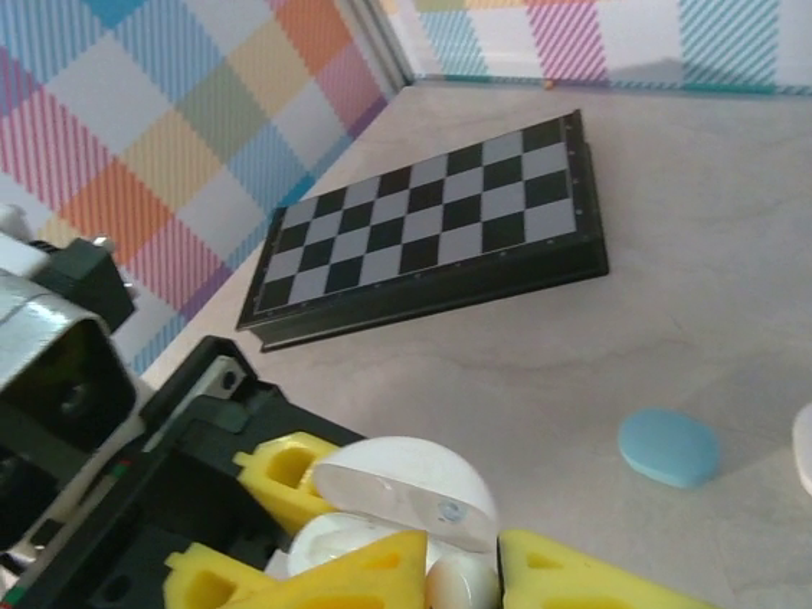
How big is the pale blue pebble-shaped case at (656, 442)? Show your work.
True span ~ 6.0 cm
Edge pixels: (619, 430), (719, 463)
Span in the image = sqrt((719 - 619)**2 + (463 - 430)**2) = 105 px
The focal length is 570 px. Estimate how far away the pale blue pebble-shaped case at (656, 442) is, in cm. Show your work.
Distance from the camera = focal length * true span / span in the image = 570 * 6.0 / 105 = 32.6 cm
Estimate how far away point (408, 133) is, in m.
0.727
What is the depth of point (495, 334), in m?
0.479
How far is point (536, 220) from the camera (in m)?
0.478
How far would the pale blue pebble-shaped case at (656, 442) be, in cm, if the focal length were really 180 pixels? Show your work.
Distance from the camera = focal length * true span / span in the image = 180 * 6.0 / 105 = 10.3 cm
